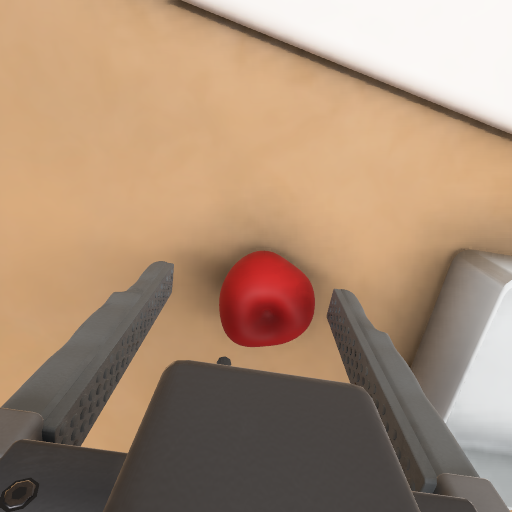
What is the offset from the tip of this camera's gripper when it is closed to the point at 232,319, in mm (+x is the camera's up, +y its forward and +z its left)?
(-15, 1, 10)

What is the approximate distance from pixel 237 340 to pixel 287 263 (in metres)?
0.050

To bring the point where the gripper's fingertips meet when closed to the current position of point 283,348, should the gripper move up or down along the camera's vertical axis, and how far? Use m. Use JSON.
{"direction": "down", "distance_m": 0.049}

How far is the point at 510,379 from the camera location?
0.781 ft

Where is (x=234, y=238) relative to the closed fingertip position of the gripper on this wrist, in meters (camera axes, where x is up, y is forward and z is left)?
(0.029, 0.042, 0.012)

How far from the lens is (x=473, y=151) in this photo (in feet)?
0.623

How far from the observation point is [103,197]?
20.3 centimetres

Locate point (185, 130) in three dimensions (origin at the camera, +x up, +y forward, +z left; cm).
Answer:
(7.3, 18.9, 4.1)

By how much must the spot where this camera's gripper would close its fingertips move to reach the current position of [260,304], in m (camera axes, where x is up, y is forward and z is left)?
(-0.007, 0.000, -0.004)

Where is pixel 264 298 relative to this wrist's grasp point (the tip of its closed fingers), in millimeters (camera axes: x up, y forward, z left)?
(-4, -3, -6)

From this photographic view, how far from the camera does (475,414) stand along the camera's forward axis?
0.818ft

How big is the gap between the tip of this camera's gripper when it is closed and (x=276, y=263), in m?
0.020

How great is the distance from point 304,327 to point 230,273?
0.164 feet

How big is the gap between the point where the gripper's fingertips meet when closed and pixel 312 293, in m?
0.036

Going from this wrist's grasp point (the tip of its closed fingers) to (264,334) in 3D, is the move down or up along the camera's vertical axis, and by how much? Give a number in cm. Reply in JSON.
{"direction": "down", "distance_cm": 2.4}

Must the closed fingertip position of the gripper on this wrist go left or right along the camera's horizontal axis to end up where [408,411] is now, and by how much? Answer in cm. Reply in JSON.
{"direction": "right", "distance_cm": 4.4}

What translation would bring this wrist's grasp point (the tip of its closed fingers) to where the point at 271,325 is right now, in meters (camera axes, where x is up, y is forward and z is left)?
(-0.020, 0.009, -0.010)

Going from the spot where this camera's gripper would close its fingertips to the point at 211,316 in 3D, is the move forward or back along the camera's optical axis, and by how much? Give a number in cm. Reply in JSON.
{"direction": "forward", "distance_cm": 6.2}

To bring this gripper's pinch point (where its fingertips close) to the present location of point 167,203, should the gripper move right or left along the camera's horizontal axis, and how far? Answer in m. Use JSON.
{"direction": "left", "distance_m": 0.053}

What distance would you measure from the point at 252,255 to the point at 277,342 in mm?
49
